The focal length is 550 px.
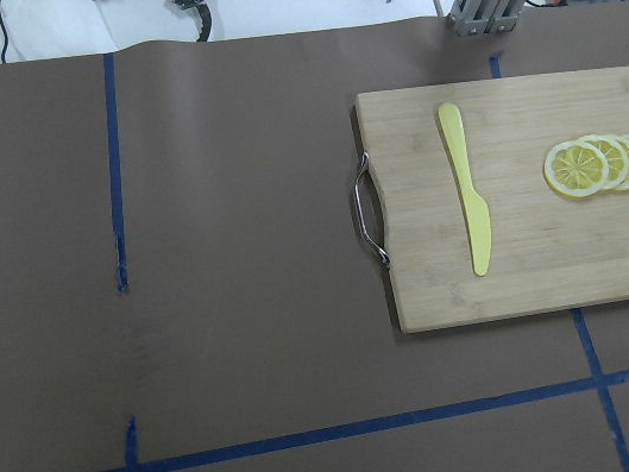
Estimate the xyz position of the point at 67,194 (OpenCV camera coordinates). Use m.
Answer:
(-0.230, -0.039, 0.522)

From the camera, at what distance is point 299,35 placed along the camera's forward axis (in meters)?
0.594

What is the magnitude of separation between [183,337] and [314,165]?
0.661 feet

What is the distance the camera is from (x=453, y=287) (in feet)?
1.616

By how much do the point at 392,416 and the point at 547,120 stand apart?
332 millimetres

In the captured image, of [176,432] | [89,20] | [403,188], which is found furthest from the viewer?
[89,20]

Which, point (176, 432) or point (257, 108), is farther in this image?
point (257, 108)

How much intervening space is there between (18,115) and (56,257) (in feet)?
0.512

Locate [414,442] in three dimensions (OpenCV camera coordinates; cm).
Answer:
(8.3, 17.2, 46.1)

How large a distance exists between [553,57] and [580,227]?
0.673 feet

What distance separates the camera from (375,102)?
0.554 m

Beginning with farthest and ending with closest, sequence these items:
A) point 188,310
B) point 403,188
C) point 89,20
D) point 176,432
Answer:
point 89,20 > point 403,188 > point 188,310 > point 176,432

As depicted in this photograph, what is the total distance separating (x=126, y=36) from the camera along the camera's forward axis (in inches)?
27.20

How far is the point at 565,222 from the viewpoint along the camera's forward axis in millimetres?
517

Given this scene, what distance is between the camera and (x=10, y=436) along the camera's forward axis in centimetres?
45.1

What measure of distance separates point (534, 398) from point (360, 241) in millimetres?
204

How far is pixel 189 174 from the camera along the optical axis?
53.4cm

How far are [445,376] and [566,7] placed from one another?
44.6 centimetres

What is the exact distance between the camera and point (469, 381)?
0.480m

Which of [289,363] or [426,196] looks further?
[426,196]

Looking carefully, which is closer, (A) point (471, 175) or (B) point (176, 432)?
(B) point (176, 432)

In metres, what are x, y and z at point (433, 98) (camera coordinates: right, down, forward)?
(0.121, -0.141, 0.559)

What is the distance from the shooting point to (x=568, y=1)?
70.4 centimetres
